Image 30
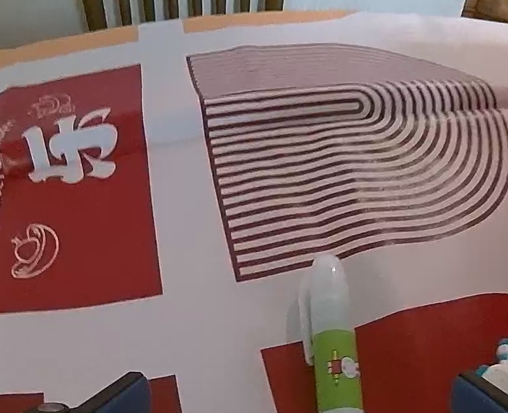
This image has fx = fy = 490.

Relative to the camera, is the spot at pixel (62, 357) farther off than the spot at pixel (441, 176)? No
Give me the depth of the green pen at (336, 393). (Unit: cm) The camera is 18.3cm from the green pen at (336, 393).
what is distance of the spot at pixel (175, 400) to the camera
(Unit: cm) That's 19.6cm.
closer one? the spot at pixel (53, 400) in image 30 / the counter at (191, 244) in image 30 Closer: the spot at pixel (53, 400) in image 30
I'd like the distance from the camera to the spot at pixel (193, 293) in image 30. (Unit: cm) Somewhere near 23.2cm.
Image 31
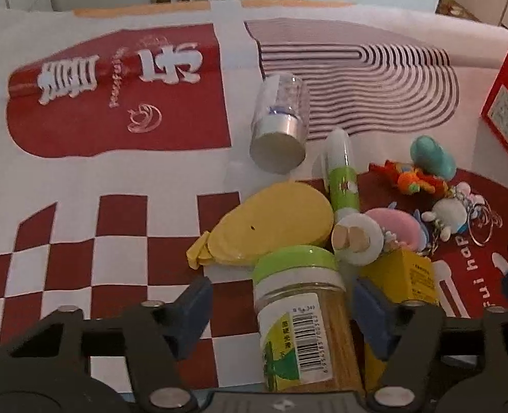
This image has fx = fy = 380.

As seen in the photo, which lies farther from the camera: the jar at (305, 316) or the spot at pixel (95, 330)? The jar at (305, 316) is further away.
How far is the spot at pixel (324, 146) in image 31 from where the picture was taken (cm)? 29.1cm.
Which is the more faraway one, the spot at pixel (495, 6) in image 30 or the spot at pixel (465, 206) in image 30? The spot at pixel (495, 6) in image 30 is farther.
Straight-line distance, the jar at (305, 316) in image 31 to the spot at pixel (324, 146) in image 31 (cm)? ~16.2cm
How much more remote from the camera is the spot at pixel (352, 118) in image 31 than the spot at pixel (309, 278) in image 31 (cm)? That's about 13.3cm.
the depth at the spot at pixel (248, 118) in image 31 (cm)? I'd say 30.7cm.
